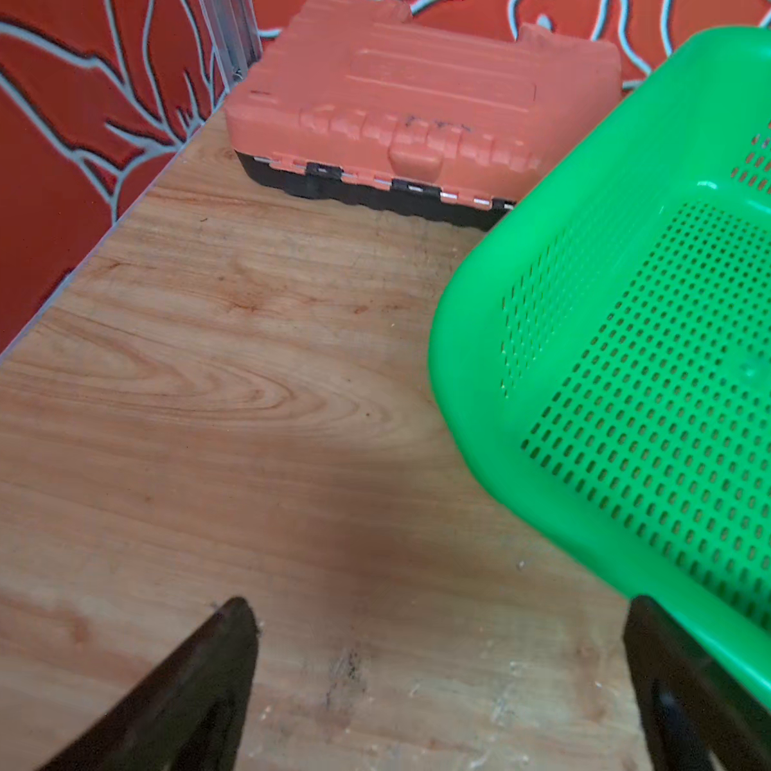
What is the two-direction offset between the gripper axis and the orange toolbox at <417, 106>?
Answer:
left: 1.5 centimetres; up: 10.6 centimetres
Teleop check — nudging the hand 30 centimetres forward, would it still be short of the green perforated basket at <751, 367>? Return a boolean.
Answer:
false
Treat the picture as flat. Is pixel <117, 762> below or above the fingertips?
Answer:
below
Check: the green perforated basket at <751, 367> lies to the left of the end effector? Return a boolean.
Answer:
false
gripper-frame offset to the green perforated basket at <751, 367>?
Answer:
right: 18.3 centimetres; down: 2.4 centimetres; forward: 16.6 centimetres
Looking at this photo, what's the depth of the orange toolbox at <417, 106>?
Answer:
28.5 centimetres
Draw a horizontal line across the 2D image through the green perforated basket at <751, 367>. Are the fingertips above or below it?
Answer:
below
